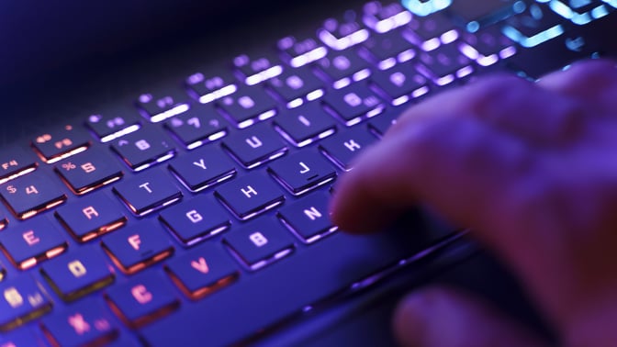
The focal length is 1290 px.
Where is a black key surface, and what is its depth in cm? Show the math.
Location: (260, 242)
Endpoints: (228, 245), (292, 240)
Apparent span = √((292 - 228)² + (245 - 240)²) = 64 px
Real span ≈ 1.8 cm
Distance from the camera = focal length · real span / apparent span = 1290 · 1.8 / 64 = 36.3 cm
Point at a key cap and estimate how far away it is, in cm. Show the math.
Location: (203, 271)
Endpoints: (171, 277), (237, 265)
Apparent span = √((237 - 171)² + (277 - 265)²) = 67 px
Real span ≈ 1.8 cm
Distance from the camera = focal length · real span / apparent span = 1290 · 1.8 / 67 = 34.7 cm
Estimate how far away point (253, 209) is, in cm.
36.2
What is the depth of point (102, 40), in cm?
40.5
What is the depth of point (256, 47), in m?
0.43
